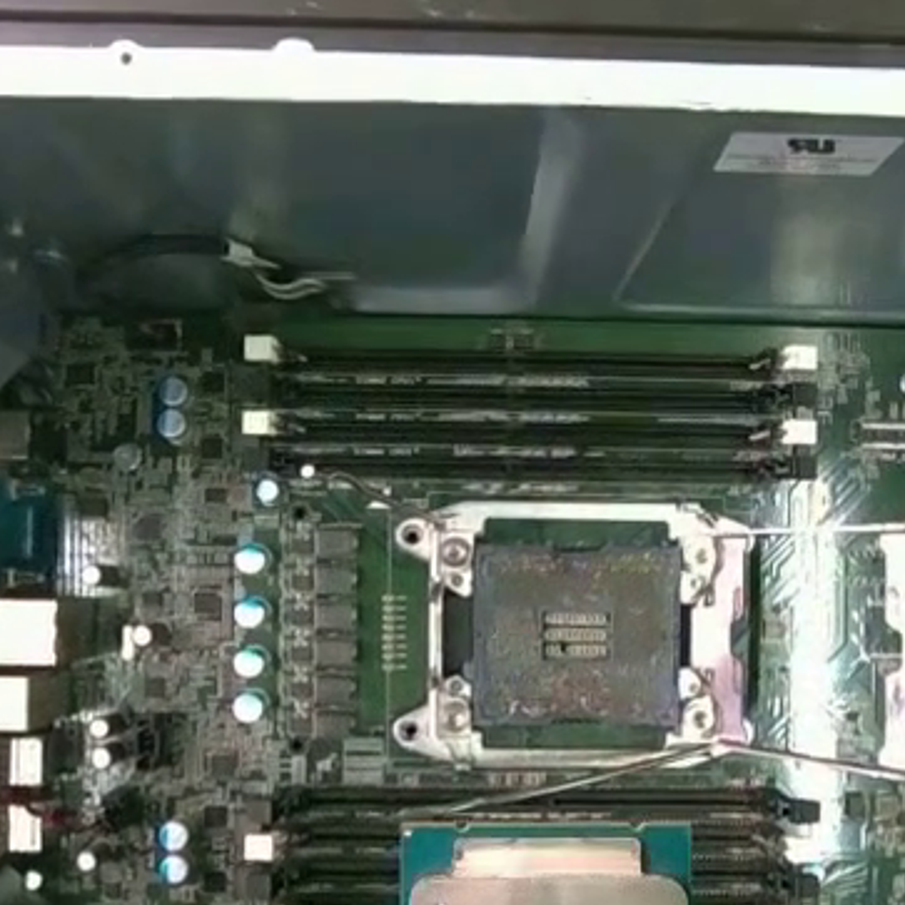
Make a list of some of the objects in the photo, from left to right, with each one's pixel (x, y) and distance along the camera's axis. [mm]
1. black cable: [93, 270], 236 mm
2. black memory slot: [290, 395], 274 mm
3. black memory slot: [295, 435], 278 mm
4. black memory slot: [312, 826], 278 mm
5. metal CPU socket: [592, 634], 283 mm
6. black memory slot: [627, 467], 285 mm
7. black memory slot: [671, 801], 283 mm
8. black memory slot: [764, 365], 280 mm

